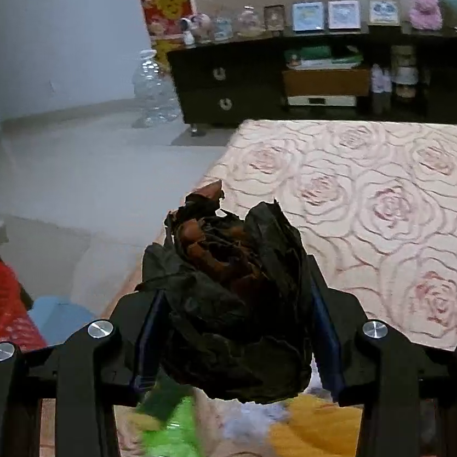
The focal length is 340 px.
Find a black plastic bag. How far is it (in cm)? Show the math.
Position in the image: (230, 277)
Edge pixels: (166, 293), (309, 291)
Size in pixels = sqrt((309 - 166)**2 + (293 - 291)**2) = 143 px
Real size ~ 4.4 cm
Distance = focal length * real size / size in pixels = 340 * 4.4 / 143 = 10.5 cm
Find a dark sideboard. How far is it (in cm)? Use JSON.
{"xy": [227, 81], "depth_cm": 140.8}
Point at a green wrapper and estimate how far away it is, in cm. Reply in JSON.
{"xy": [175, 443], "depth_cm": 17.7}
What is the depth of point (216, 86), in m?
1.432
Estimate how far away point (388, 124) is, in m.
0.551
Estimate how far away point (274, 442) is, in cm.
15.0
